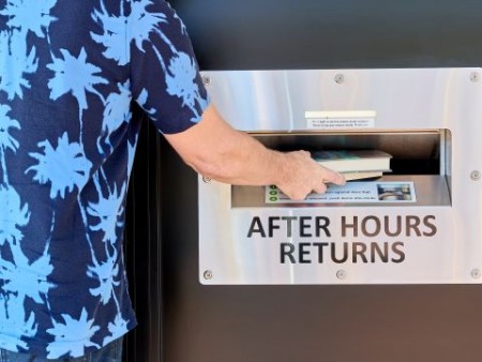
Give the true size of the small printed sign at (352,194) along its longest axis.
[1] 1 ft
[2] 5 ft
[3] 2 ft
[4] 3 ft
1
How far away from the viewer does the small printed sign at (352,194) sit?
[1] 20 ft
[2] 33 ft
[3] 7 ft
[4] 12 ft
3
